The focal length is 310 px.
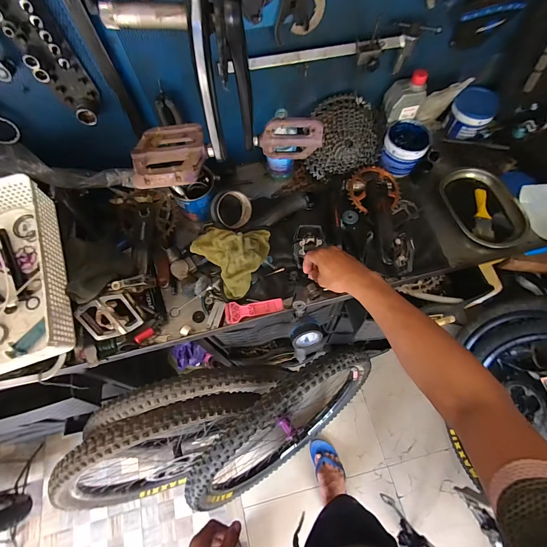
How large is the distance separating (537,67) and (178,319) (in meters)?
0.960

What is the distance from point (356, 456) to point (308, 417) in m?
0.241

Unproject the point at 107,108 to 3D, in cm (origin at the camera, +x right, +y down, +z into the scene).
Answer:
(-31.3, -31.2, 58.0)

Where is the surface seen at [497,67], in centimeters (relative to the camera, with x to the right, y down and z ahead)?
(51.7, -47.5, 70.8)

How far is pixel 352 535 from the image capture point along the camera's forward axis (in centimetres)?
64.1

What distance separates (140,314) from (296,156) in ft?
1.336

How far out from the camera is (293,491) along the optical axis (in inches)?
45.69

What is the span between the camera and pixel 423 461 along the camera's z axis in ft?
3.824

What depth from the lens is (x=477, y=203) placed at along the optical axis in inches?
28.22

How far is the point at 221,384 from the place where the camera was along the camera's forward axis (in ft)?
2.504

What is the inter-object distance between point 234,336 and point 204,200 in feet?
1.083

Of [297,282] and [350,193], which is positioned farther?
[350,193]

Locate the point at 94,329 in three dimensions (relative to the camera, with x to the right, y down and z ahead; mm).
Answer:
(-334, 104, 573)

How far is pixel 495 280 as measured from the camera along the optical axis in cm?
104.4

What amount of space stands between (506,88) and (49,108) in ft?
3.242

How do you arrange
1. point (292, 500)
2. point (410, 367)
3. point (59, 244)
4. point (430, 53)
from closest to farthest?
point (410, 367) → point (59, 244) → point (430, 53) → point (292, 500)

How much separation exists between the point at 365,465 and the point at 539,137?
1.204m

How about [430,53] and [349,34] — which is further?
[430,53]

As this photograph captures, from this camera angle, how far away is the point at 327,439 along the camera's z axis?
1.236 m

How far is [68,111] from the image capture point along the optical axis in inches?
22.11

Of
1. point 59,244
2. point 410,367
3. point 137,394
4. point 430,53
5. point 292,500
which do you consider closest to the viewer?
point 410,367

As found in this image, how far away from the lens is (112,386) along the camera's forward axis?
2.785 feet

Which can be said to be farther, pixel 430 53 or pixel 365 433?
pixel 365 433
